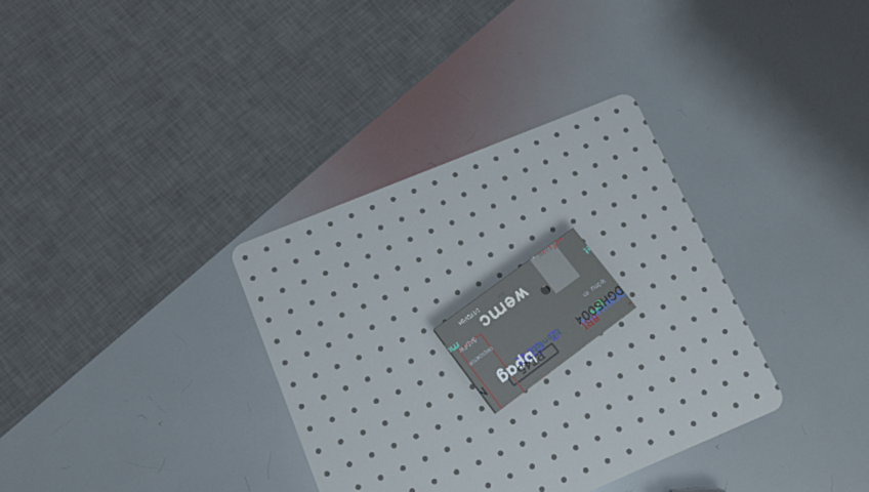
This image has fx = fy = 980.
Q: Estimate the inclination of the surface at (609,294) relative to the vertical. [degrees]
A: About 90 degrees.
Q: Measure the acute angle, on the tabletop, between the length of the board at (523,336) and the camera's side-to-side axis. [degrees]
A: About 36 degrees.
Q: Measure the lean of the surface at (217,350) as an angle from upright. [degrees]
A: About 90 degrees.
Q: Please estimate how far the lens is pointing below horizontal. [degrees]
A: About 76 degrees.
